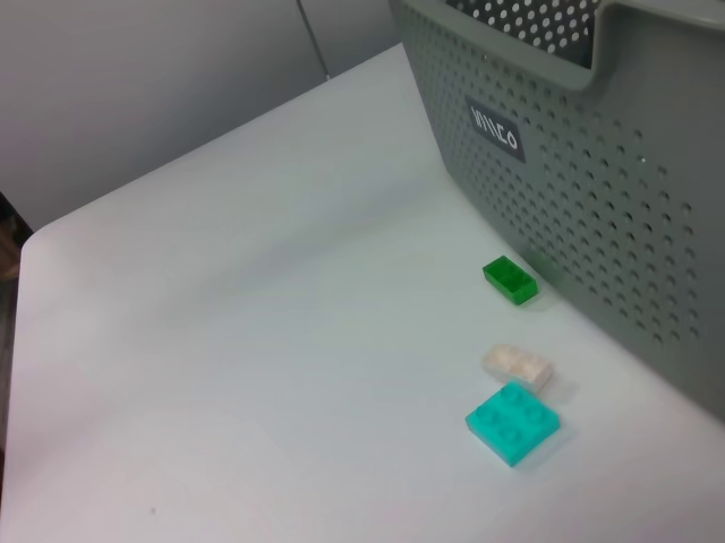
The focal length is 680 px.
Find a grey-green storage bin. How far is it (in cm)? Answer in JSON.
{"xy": [590, 158], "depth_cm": 26.1}
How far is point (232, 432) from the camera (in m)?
0.393
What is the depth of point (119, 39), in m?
0.711
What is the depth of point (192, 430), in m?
0.406
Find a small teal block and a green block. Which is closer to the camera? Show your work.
Small teal block: pixel (512, 421), depth ≈ 32.2 cm
Green block: pixel (512, 282), depth ≈ 38.4 cm
Comparison: 32.2 < 38.4
Closer: small teal block
